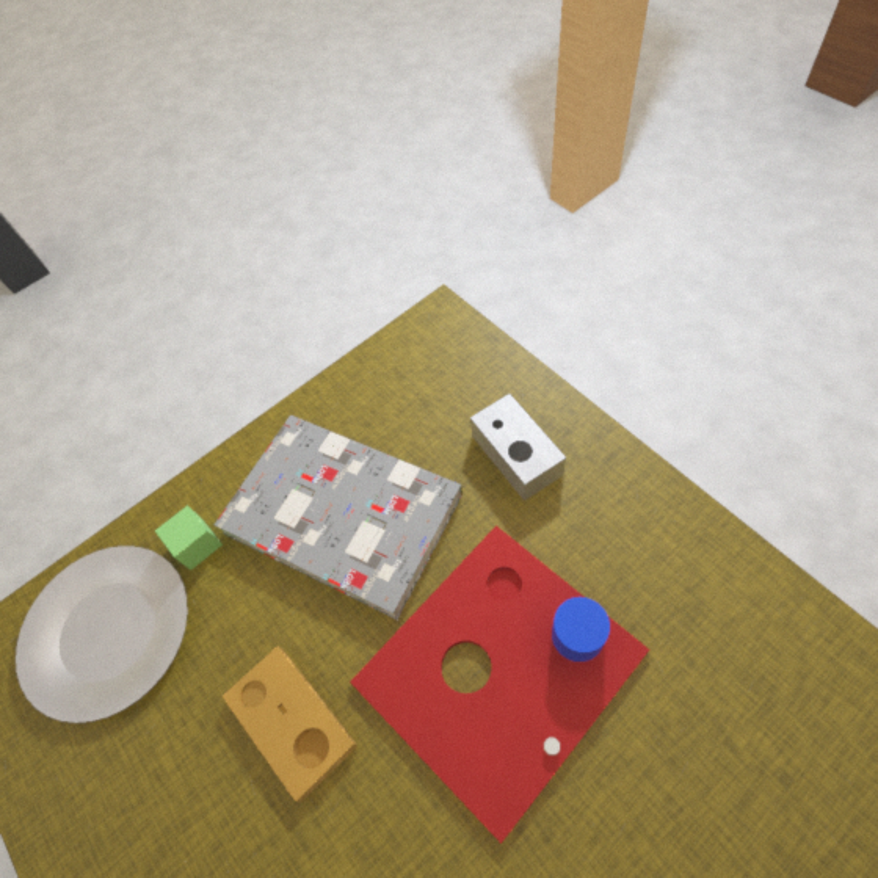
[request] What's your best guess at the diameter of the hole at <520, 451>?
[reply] 0.028 metres
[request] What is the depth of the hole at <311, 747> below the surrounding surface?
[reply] 0.014 metres
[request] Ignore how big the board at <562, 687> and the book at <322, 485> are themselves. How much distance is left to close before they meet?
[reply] 0.011 metres
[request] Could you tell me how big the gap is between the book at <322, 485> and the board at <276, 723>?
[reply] 0.078 metres
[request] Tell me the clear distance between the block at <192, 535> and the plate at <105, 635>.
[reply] 0.011 metres
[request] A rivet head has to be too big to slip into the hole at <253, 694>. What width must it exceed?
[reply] 0.026 metres
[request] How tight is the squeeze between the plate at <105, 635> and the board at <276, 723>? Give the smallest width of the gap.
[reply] 0.069 metres
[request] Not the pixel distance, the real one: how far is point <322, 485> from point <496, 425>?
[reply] 0.210 metres
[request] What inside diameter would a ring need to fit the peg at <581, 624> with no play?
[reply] 0.051 metres
